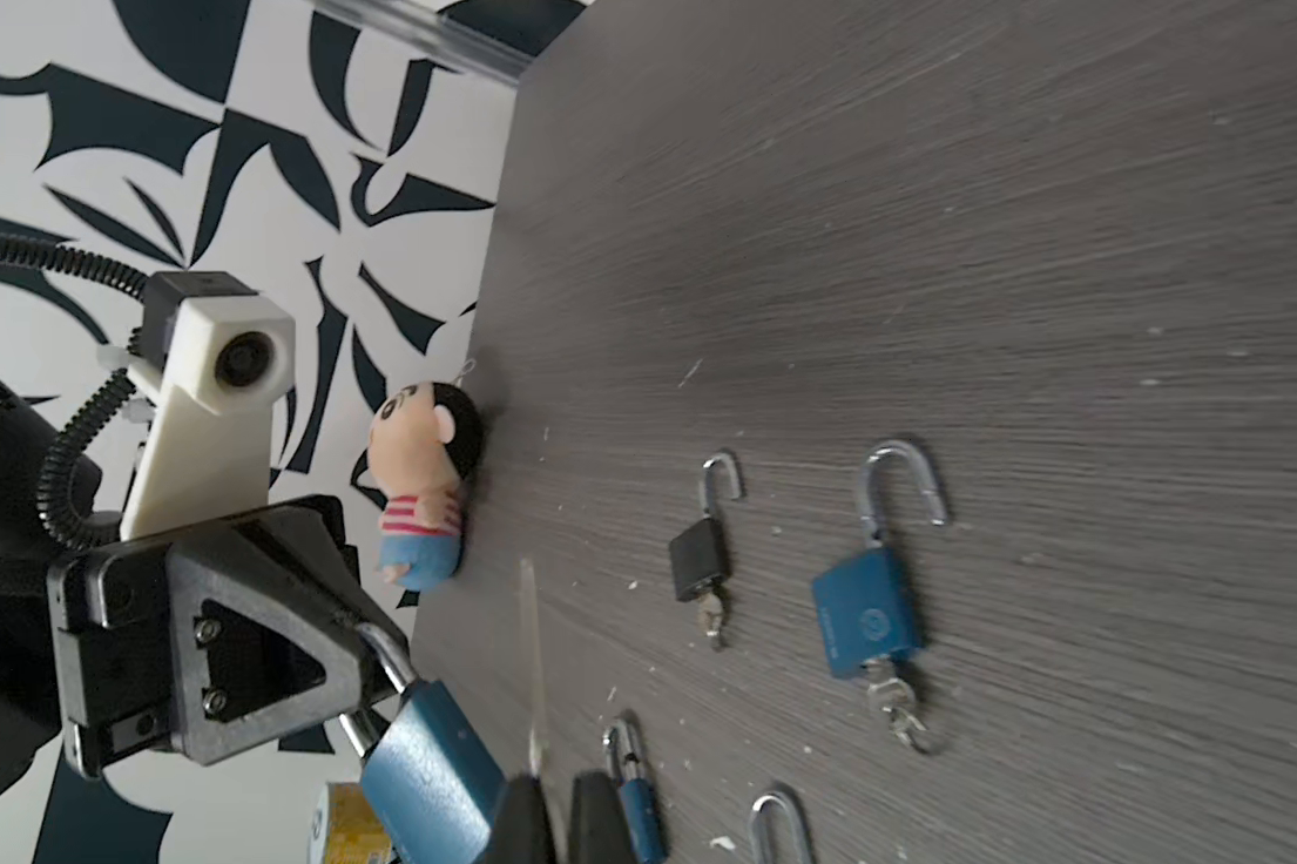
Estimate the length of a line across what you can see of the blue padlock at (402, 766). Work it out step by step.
Physical size ≈ 3.5 cm
Edge pixels: (362, 789), (472, 729)
Apparent size = √((472 - 362)² + (789 - 729)²) = 125 px
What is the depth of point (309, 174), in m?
0.85
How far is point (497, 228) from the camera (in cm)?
84.2
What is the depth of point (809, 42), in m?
0.41
